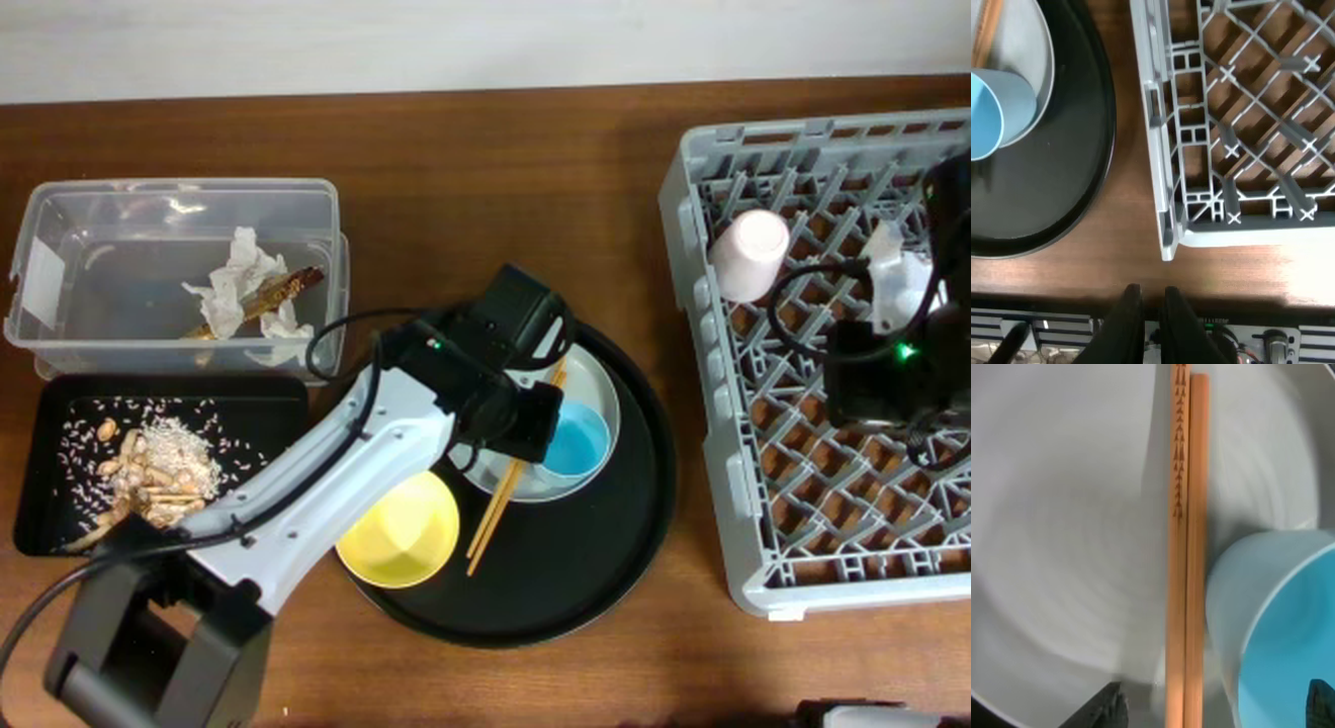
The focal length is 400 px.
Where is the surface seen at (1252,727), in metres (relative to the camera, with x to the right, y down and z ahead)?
(0.027, 0.049, 0.102)

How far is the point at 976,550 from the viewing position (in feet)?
0.555

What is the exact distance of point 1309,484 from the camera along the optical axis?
173 millimetres

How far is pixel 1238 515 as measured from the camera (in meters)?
0.173

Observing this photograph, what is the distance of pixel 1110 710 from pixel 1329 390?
0.475ft

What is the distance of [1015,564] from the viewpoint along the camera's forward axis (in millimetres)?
173

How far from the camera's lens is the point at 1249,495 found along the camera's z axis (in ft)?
0.566

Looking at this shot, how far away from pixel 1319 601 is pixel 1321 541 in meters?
0.081

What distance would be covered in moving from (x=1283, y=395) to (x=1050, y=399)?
0.311ft

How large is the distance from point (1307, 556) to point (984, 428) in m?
0.129

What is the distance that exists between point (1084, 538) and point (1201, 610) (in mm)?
58

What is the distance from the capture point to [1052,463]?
168 millimetres

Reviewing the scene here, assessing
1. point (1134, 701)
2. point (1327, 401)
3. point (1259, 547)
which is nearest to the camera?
point (1259, 547)

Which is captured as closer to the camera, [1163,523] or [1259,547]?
[1259,547]

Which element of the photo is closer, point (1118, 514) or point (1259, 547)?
point (1259, 547)

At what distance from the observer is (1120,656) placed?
181mm

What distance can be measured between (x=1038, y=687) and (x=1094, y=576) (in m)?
0.052

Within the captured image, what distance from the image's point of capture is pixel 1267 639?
17.7 centimetres

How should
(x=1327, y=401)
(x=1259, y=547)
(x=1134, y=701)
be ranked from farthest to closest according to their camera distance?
(x=1134, y=701) → (x=1327, y=401) → (x=1259, y=547)

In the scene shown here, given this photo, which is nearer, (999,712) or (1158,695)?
(999,712)

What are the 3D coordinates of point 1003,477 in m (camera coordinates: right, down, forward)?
(-0.057, -0.027, 0.167)

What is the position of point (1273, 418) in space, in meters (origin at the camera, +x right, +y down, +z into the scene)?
(0.052, -0.055, 0.167)

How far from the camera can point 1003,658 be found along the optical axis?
0.563 feet
